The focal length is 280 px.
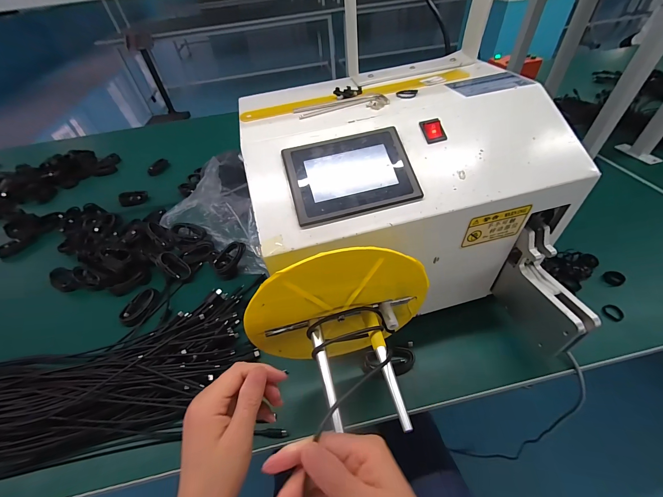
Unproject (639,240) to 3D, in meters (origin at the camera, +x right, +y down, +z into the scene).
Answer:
(0.607, -0.016, 0.550)

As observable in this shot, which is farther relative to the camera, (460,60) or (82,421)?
(460,60)

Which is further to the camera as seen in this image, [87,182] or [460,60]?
[87,182]

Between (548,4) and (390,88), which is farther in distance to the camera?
(548,4)

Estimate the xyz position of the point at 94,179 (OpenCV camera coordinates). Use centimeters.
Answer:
(-72.1, -20.9, 85.2)

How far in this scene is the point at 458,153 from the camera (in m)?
0.33

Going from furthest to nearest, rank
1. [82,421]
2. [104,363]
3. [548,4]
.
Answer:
[548,4] > [104,363] > [82,421]

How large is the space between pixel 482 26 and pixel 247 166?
1.298 feet

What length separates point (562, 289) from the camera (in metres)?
0.35

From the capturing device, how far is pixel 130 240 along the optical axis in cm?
61.2

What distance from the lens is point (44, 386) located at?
1.300ft

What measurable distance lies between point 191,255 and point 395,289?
0.47 metres

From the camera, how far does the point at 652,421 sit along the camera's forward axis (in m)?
0.97

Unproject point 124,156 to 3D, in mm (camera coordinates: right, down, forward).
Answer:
(-690, -305, 930)

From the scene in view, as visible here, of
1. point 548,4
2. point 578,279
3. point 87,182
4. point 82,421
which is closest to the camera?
point 82,421

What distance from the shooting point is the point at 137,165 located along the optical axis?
0.91m

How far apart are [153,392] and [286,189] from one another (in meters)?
0.35

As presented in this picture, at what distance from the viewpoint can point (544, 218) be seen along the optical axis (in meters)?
0.37

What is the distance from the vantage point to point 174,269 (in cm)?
55.6

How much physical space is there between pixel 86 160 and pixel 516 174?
3.758 feet

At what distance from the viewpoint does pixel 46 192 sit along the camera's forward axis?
0.81 m

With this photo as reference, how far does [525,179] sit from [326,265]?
250 millimetres

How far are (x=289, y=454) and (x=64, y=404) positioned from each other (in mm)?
363
